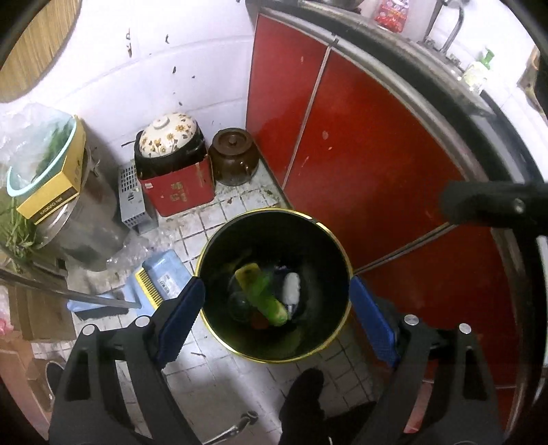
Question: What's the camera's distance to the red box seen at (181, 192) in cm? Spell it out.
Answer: seventy-two centimetres

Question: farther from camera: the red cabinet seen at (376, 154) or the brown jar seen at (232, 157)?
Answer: the brown jar

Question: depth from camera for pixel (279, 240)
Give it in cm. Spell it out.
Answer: forty-three centimetres

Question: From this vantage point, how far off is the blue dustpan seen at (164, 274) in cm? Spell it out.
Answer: sixty-nine centimetres

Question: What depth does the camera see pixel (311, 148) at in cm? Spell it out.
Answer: fifty-three centimetres

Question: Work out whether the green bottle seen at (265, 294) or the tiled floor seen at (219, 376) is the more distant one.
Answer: the tiled floor

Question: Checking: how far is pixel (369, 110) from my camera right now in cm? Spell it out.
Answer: thirty-one centimetres

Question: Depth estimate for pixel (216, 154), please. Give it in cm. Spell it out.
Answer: seventy-six centimetres

